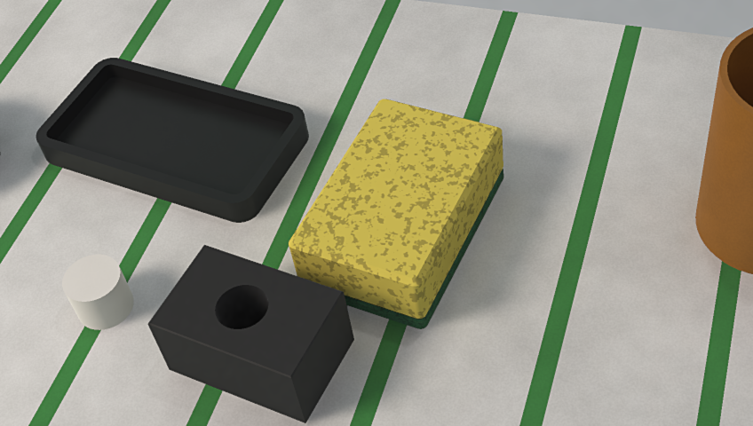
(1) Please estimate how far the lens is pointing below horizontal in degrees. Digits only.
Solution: 49
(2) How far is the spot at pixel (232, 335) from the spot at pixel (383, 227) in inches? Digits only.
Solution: 2.8
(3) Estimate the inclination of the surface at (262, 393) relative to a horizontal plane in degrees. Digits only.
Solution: 90
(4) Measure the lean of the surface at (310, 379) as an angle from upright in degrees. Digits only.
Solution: 0
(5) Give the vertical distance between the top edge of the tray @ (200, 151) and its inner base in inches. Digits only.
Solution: 0.3
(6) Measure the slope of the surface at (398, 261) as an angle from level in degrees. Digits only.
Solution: 0
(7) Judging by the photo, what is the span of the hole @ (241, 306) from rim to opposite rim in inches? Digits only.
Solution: 0.8
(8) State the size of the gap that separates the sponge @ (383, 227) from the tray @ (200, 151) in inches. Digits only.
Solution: 1.4
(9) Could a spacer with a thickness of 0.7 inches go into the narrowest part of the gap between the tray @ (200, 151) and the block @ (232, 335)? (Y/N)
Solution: Y.
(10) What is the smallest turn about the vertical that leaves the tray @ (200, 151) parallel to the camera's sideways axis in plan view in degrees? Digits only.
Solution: 26
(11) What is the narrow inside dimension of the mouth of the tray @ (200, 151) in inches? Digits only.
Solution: 2.0
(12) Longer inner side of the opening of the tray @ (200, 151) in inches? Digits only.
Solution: 4.1
